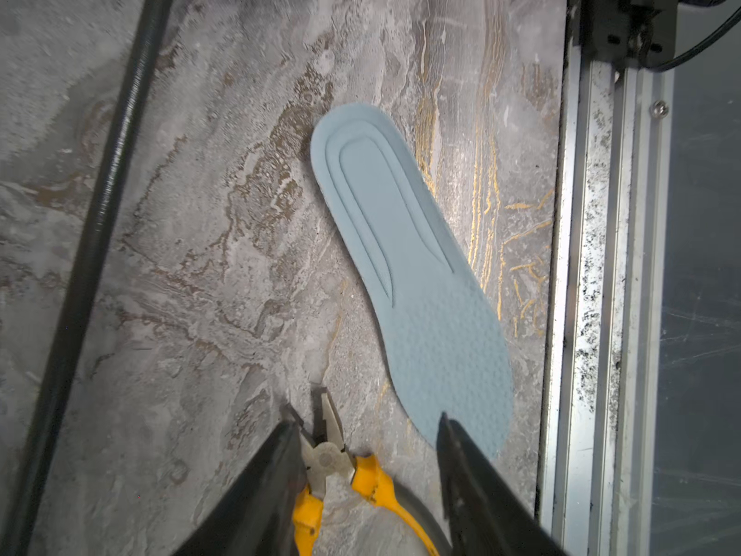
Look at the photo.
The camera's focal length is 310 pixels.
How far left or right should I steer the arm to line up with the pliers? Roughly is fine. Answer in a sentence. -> The TCP must translate sideways to align with the pliers, by 1 inch to the left.
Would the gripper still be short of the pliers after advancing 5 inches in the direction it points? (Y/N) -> N
